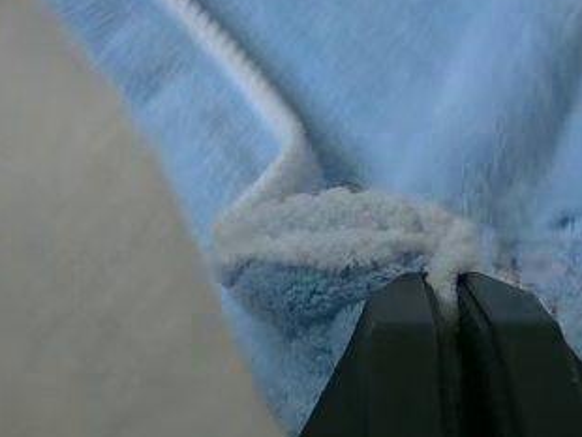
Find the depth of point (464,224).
102 millimetres.
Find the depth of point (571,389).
67 millimetres.
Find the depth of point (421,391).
69 millimetres.
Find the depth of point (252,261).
113 millimetres.
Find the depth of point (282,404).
122 millimetres.
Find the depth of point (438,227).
101 millimetres.
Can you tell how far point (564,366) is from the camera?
69 millimetres.
